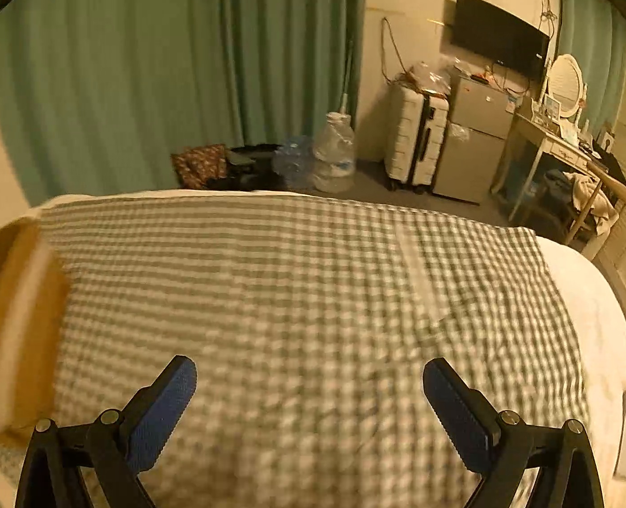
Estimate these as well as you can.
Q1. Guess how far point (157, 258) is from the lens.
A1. 32.5 centimeters

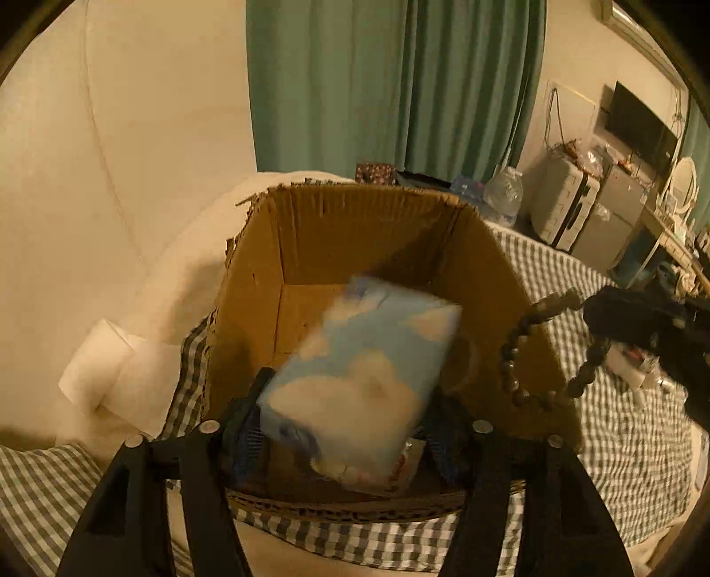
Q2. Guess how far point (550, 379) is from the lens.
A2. 14.7 centimeters

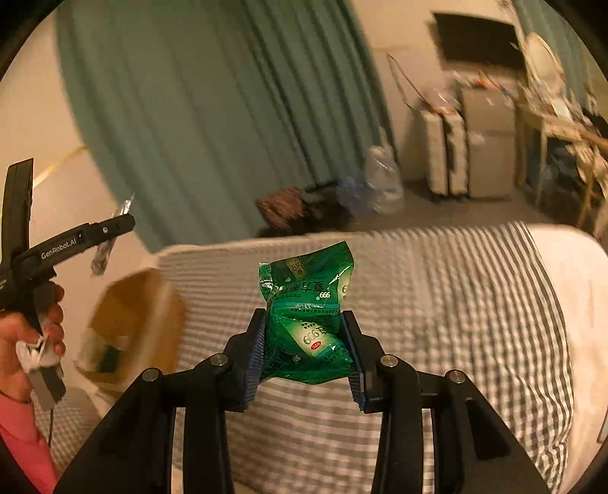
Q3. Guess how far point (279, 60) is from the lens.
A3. 145.9 centimeters

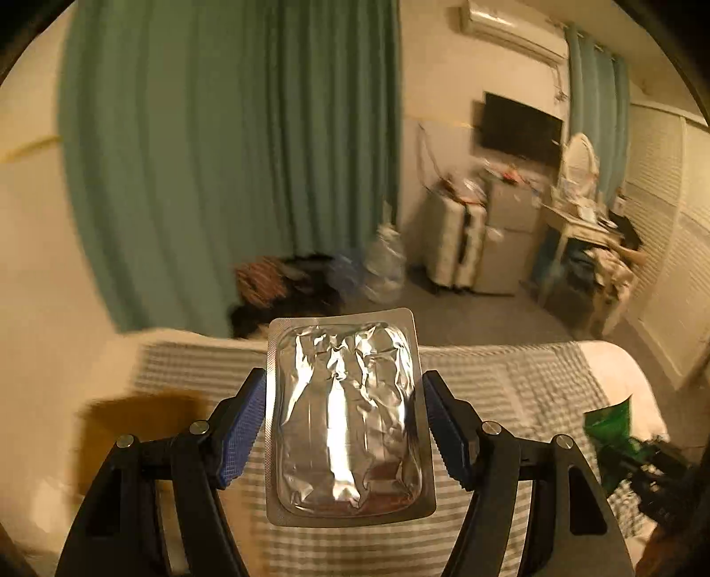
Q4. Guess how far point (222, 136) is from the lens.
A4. 105.2 centimeters

